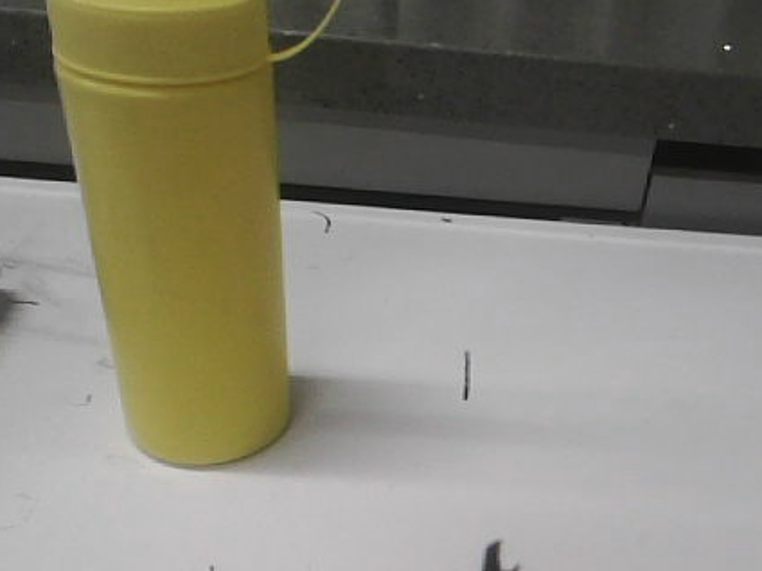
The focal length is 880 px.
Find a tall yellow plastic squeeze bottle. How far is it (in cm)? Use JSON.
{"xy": [166, 76], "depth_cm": 24.7}
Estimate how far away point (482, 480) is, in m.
0.34
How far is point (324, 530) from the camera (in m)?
0.31
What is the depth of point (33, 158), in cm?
51.4
